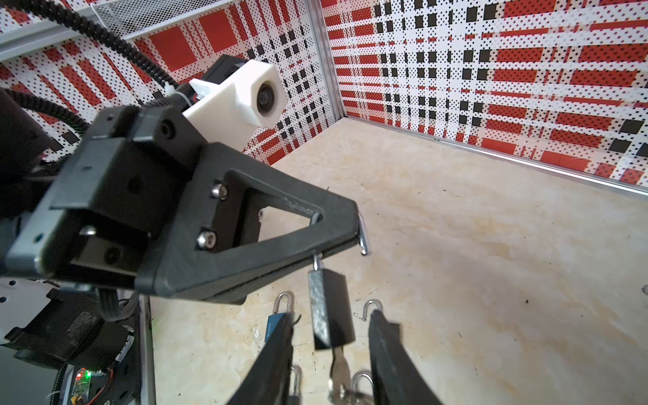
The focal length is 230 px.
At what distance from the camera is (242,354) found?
340 mm

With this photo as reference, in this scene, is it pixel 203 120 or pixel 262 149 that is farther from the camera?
pixel 262 149

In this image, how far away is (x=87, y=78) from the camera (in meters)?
0.469

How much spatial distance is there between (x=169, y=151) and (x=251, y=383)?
0.085 meters

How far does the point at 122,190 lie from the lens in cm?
8.0

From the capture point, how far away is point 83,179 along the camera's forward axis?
75mm

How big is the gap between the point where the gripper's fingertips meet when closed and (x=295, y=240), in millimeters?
36

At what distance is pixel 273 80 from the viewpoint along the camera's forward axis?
15.0 cm

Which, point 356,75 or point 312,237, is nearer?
point 312,237

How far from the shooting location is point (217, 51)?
58.5cm

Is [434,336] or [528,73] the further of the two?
[528,73]

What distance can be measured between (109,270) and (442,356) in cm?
32.7

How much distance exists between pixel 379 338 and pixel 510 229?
0.394 metres

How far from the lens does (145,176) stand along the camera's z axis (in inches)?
3.48

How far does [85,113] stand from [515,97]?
2.923ft

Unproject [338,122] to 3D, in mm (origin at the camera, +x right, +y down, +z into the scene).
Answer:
(38, -252, 806)

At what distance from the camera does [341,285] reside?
0.335 feet

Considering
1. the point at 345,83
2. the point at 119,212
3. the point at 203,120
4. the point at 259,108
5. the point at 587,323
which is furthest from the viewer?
the point at 345,83

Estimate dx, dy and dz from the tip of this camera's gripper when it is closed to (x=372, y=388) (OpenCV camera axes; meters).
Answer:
(0.013, -0.003, -0.035)

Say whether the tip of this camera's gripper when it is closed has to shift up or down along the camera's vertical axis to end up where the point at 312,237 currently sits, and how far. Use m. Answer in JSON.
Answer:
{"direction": "up", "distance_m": 0.035}

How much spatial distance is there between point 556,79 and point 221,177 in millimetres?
555

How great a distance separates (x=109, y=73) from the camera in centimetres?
48.5

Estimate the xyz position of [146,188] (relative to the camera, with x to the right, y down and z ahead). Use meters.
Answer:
(-0.071, -0.003, 0.089)

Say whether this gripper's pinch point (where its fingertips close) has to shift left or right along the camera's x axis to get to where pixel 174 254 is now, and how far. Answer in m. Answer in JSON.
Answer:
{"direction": "left", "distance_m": 0.058}

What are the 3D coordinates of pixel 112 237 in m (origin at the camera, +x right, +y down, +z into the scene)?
(-0.080, 0.014, 0.084)

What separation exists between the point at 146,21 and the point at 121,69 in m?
0.115

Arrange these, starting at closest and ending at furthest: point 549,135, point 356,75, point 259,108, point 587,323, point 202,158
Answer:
point 202,158
point 259,108
point 587,323
point 549,135
point 356,75
